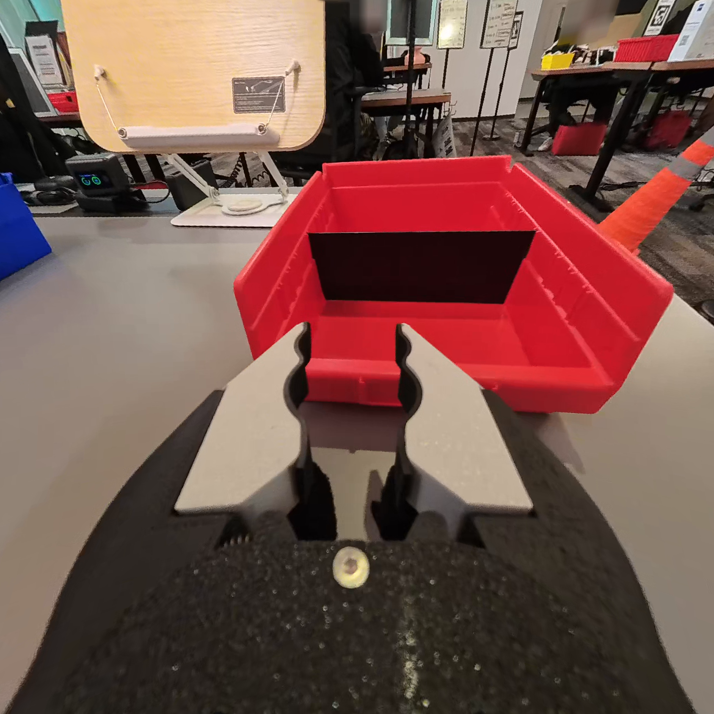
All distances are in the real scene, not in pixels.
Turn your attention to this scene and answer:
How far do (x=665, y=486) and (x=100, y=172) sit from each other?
849mm

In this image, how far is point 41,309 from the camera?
13.64 inches

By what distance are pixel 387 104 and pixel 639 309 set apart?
6.956 feet

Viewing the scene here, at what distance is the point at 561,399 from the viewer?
0.175m

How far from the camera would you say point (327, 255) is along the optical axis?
0.933ft

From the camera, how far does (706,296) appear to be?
1403mm

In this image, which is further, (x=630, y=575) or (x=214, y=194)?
(x=214, y=194)

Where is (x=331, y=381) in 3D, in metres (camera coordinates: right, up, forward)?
(-0.015, -0.014, 0.183)

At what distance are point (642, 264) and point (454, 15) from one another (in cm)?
396.6

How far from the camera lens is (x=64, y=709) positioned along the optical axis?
0.037 m

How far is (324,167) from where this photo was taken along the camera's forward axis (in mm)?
351

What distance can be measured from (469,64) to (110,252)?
20.354 ft

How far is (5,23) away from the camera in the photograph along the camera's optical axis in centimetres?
391.6

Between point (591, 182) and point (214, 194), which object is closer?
point (214, 194)

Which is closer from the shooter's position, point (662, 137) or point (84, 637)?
point (84, 637)

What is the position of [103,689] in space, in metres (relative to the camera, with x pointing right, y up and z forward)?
(-0.032, -0.042, 0.038)

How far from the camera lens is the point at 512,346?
262 millimetres
